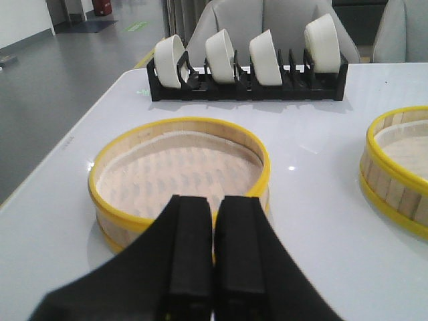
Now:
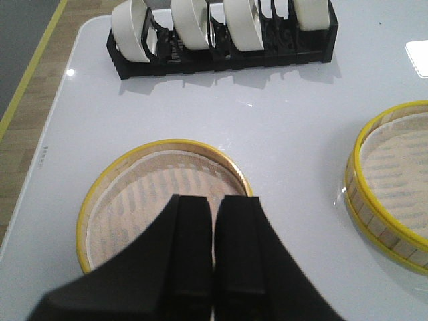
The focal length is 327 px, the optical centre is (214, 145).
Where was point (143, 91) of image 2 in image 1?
[170, 109]
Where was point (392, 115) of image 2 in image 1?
[402, 117]
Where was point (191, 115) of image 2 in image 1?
hidden
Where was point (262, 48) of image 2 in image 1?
[280, 83]
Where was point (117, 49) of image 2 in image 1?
[155, 74]
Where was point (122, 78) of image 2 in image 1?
[153, 100]
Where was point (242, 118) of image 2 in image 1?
[259, 129]
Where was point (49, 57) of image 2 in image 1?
hidden
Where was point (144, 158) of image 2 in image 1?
[166, 135]
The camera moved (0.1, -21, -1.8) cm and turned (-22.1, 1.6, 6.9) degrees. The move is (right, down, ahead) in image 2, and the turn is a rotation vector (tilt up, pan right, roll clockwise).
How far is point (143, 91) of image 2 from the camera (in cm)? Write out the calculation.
Same point in image 1: (170, 109)
Lens distortion: small
Corrected for the turn = (170, 109) rotated by (22.1, -1.6, -6.9) degrees = (142, -25)
Shift in y = -25 - 91 = -116 px
Pixels from centre = -25 - 145 = -170 px
Depth = (focal length * move down - pixels from centre * move ahead) / shift = (327 * (-21) - (-170) * (-1.8)) / (-116) = (-6867 - 306) / (-116) = -7173 / (-116) = 61.8 cm
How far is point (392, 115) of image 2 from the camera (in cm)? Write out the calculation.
Same point in image 1: (402, 117)
Lens distortion: small
Corrected for the turn = (402, 117) rotated by (22.1, -1.6, -6.9) degrees = (400, -46)
Shift in y = -46 - 115 = -161 px
Pixels from centre = -46 - 145 = -191 px
Depth = (focal length * move down - pixels from centre * move ahead) / shift = (327 * (-21) - (-191) * (-1.8)) / (-161) = (-6867 - 343.8) / (-161) = -7210.8 / (-161) = 44.8 cm
